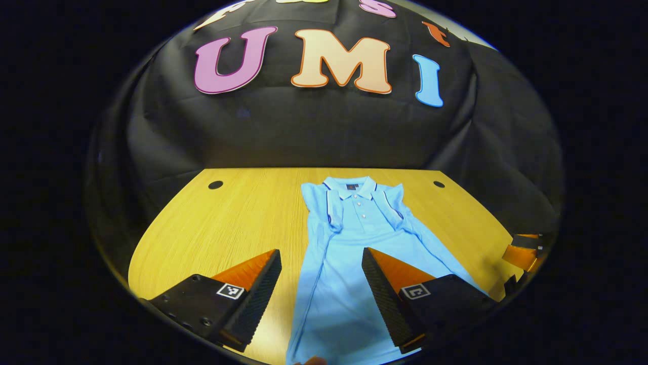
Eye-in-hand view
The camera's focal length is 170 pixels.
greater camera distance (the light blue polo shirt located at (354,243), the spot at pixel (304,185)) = spot at pixel (304,185)
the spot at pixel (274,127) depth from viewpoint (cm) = 47.3
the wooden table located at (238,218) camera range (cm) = 32.1
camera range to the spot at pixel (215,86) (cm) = 33.7
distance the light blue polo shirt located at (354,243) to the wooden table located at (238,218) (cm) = 25.6
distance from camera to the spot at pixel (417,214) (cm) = 36.5
